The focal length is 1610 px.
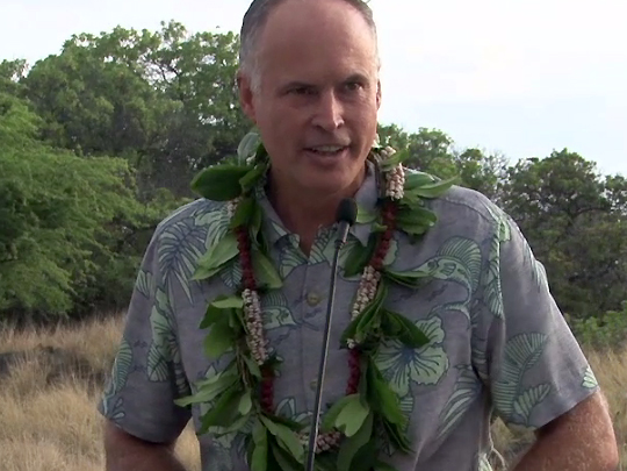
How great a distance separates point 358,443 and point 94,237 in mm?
21128

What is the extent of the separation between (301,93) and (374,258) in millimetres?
408

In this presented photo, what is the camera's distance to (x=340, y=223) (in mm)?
3259

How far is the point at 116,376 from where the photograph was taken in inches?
150

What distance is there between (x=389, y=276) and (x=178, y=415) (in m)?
0.67

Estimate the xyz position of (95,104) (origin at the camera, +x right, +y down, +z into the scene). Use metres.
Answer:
(-3.69, -2.22, 27.16)

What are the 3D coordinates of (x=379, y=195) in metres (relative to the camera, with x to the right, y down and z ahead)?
(0.15, -0.09, 3.60)

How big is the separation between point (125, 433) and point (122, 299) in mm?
20423

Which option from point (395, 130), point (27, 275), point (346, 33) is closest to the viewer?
point (346, 33)

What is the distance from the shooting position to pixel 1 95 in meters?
24.3

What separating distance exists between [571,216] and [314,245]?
66.9 ft

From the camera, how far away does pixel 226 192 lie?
148 inches

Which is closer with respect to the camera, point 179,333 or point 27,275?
point 179,333

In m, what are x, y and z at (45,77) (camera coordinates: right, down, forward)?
(-4.65, -2.75, 27.84)

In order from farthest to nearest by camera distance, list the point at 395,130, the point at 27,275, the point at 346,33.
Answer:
the point at 395,130
the point at 27,275
the point at 346,33

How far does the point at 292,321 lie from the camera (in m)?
3.58

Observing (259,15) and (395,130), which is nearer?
(259,15)

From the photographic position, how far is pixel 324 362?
299cm

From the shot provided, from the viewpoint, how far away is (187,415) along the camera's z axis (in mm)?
3857

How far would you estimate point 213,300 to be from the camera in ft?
11.8

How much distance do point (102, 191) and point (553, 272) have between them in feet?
21.4

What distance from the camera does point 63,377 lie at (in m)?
17.5
